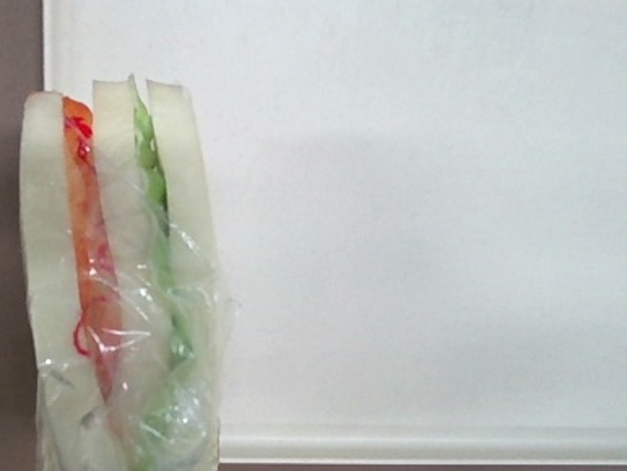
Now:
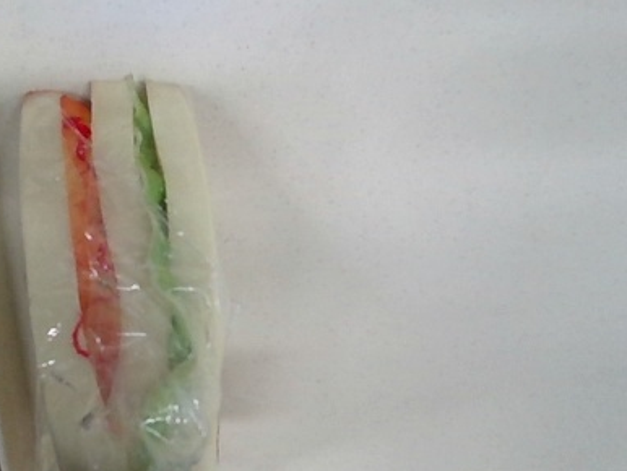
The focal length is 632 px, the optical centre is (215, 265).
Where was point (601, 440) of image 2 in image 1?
[469, 399]
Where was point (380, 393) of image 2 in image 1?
[312, 345]
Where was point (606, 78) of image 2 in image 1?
[463, 144]
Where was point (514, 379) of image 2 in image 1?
[405, 344]
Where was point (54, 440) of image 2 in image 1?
moved
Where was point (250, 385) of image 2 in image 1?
[223, 330]
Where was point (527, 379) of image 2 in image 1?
[414, 345]
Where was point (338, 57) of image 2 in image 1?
[294, 116]
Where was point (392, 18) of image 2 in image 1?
[328, 96]
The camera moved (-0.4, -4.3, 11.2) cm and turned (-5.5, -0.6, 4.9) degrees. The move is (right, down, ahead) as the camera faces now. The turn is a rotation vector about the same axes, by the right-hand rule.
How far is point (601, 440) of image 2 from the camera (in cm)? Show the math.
In image 1: (469, 399)
Lens distortion: small
Without the rotation = (469, 399) rotated by (5.5, 0.6, -4.9) degrees = (481, 315)
Parallax in y = 315 − 440 = -125 px
Pixels from centre = 315 − 265 = 50 px
Depth = (focal length × move down − pixels from centre × move ahead) / parallax = (632 × (-4.3) − 50 × 11.2) / (-125) = (-2717.6 − 560) / (-125) = -3277.6 / (-125) = 26.2 cm
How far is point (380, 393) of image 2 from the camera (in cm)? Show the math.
In image 1: (312, 345)
Lens distortion: small
Without the rotation = (312, 345) rotated by (5.5, 0.6, -4.9) degrees = (322, 275)
Parallax in y = 275 − 393 = -118 px
Pixels from centre = 275 − 265 = 10 px
Depth = (focal length × move down − pixels from centre × move ahead) / parallax = (632 × (-4.3) − 10 × 11.2) / (-118) = (-2717.6 − 112) / (-118) = -2829.6 / (-118) = 24.0 cm
